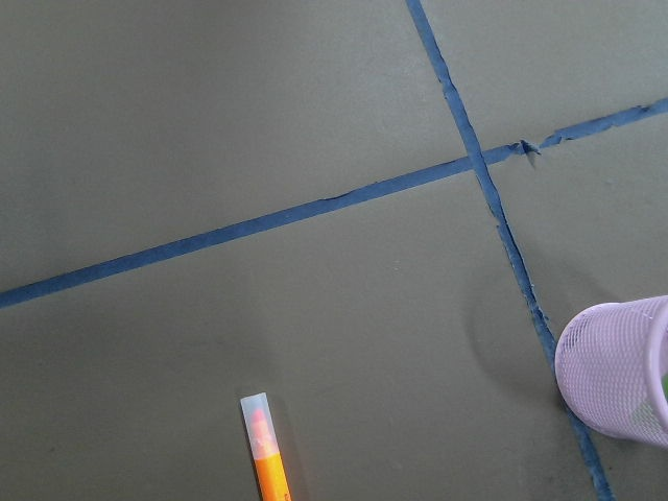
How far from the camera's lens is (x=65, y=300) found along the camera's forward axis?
0.31 m

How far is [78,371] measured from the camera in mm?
303

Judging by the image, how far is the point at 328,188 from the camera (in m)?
0.33

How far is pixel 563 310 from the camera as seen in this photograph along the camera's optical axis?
31.2 centimetres

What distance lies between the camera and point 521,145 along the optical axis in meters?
0.34

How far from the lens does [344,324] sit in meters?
0.31

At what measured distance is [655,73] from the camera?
347 mm

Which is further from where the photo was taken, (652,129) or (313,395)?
(652,129)

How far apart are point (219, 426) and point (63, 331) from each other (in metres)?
0.12

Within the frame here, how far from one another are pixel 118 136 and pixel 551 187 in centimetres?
29.8

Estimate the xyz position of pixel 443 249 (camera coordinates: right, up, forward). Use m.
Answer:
(0.071, 0.002, 0.320)

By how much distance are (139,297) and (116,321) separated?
0.067 feet

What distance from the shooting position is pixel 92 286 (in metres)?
0.31

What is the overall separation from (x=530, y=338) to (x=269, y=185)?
0.20 meters

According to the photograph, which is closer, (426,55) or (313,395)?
(313,395)

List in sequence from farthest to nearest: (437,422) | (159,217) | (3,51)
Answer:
(3,51) > (159,217) > (437,422)

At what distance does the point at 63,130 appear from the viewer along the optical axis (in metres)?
0.34

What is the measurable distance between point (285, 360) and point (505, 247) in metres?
0.16

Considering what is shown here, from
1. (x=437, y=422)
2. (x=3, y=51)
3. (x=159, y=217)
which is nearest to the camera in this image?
(x=437, y=422)

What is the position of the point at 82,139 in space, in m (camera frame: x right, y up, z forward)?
(-0.173, 0.078, 0.334)

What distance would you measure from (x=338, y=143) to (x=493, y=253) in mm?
127

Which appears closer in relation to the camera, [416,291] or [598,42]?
[416,291]

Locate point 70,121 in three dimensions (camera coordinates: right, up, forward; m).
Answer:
(-0.183, 0.091, 0.336)
